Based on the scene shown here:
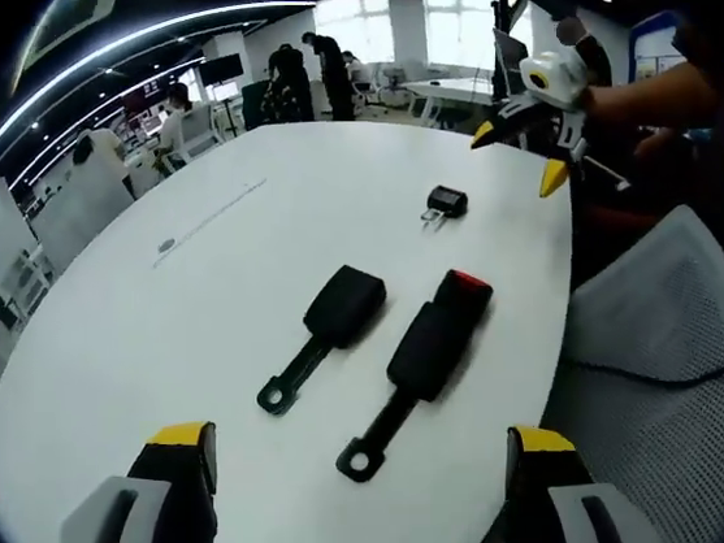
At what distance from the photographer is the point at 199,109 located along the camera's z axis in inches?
78.91

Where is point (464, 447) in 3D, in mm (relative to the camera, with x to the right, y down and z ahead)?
(80, 134, 170)

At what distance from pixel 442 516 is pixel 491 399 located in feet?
0.346

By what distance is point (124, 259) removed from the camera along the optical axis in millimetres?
439

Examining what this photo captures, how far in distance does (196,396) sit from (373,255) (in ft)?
0.843

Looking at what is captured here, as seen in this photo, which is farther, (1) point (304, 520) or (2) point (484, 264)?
(2) point (484, 264)

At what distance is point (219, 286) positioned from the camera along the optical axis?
0.329 meters

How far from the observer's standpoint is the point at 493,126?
294 mm

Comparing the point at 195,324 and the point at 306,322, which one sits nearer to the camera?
the point at 306,322

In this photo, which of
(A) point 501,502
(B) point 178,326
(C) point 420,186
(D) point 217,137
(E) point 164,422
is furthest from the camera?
(D) point 217,137

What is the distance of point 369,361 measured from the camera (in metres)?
0.235

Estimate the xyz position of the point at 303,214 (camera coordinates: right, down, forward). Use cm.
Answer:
(-9.1, -9.0, 42.2)

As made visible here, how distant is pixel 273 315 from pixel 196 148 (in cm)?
271.1

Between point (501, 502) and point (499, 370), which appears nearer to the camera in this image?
point (501, 502)

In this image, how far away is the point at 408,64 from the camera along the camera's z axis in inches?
130.60

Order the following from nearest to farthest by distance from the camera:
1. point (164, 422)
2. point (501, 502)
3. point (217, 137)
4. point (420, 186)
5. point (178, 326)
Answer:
1. point (501, 502)
2. point (164, 422)
3. point (178, 326)
4. point (420, 186)
5. point (217, 137)

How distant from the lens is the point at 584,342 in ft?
0.677

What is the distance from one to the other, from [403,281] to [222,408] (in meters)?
0.228

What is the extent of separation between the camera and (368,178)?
0.491m

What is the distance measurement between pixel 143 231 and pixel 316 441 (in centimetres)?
63.3

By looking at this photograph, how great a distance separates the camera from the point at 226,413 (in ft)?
0.676

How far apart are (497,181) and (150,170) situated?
3.166m

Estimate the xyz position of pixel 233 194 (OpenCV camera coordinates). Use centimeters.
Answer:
(-27.6, -17.2, 53.4)
